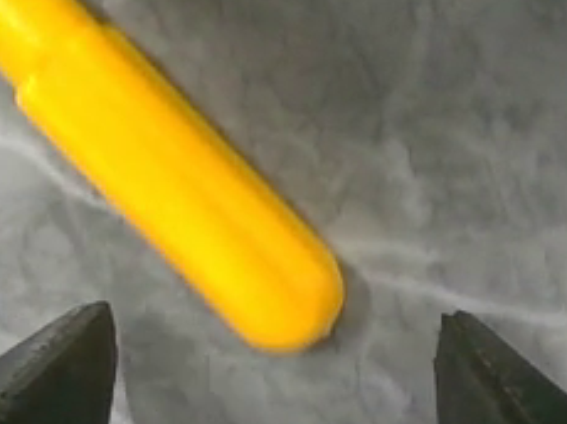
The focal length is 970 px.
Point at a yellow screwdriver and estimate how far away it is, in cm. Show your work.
Location: (114, 129)
Edges: (34, 121), (125, 34)
Size in the image = sqrt((125 - 34)^2 + (121 - 34)^2) = 126 px
Real size ≈ 1.9 cm
Depth = focal length * real size / size in the image = 970 * 1.9 / 126 = 14.6 cm
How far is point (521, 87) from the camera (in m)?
0.147
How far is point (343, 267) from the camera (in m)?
0.154
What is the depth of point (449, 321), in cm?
13.9
